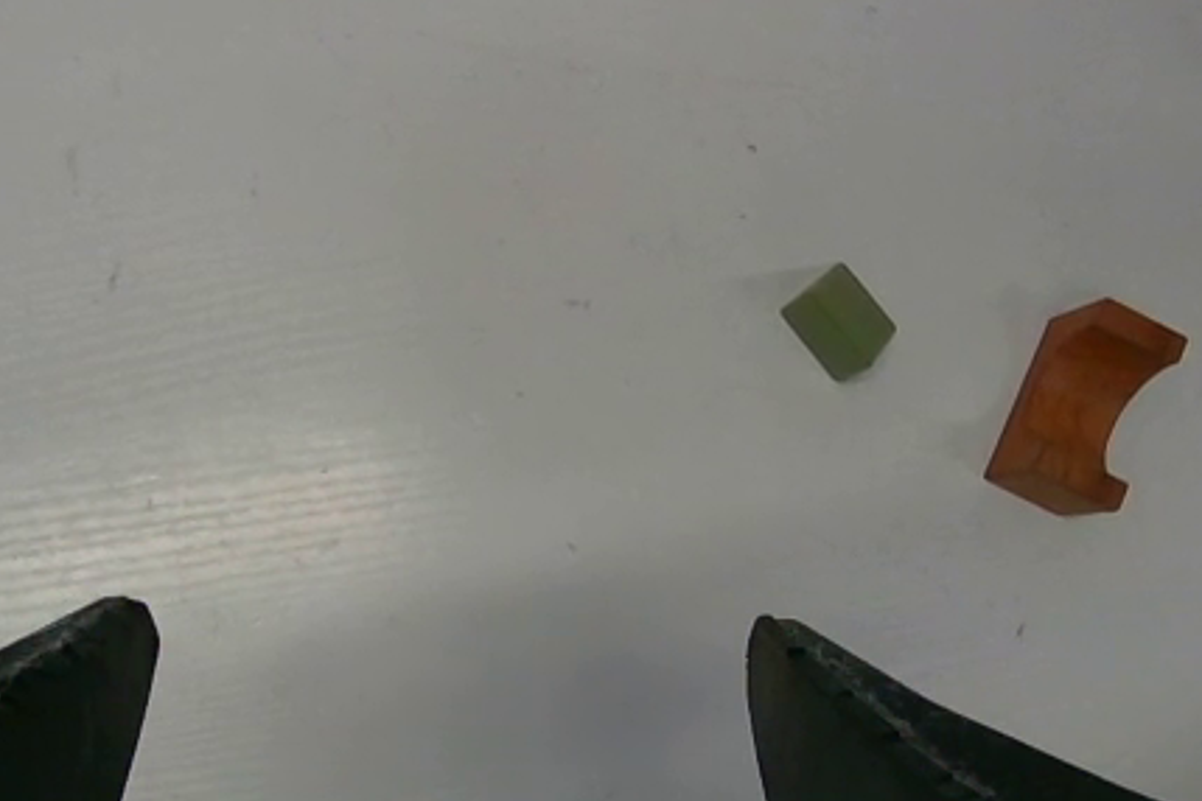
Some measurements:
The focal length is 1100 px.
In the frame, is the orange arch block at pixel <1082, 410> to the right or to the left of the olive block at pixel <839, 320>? right
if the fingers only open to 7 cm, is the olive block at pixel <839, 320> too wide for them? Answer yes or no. no
